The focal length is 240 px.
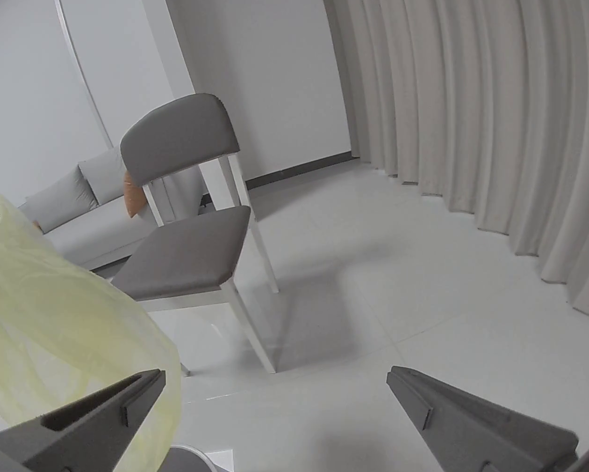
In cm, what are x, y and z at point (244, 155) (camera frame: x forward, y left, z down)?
(202.1, 42.3, -70.3)

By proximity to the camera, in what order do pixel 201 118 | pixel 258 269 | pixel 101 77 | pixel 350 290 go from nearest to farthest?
pixel 201 118 → pixel 350 290 → pixel 258 269 → pixel 101 77

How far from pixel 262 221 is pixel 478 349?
1.343 meters

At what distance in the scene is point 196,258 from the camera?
541 mm

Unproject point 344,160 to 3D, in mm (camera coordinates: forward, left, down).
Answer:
(2231, -473, -711)

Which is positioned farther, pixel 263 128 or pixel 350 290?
pixel 263 128

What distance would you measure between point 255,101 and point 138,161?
1436 millimetres

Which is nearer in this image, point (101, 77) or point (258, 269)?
point (258, 269)

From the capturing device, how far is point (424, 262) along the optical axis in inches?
38.10

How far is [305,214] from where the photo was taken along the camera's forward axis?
154.9 cm

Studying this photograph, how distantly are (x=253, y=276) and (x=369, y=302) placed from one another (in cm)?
55.9

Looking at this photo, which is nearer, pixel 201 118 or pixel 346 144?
pixel 201 118

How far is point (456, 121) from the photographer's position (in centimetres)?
97.0

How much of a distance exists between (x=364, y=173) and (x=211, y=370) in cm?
175.3

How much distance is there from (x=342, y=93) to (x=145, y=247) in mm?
1984

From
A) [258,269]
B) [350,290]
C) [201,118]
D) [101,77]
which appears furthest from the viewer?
[101,77]

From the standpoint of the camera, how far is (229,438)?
53.9cm

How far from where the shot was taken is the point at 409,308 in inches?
31.60

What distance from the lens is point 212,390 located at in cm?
68.0

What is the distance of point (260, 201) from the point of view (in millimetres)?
1888

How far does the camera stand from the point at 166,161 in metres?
0.682

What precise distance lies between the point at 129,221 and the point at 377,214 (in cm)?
145.5

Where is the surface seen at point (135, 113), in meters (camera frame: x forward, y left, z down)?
(1.602, 1.258, -1.019)
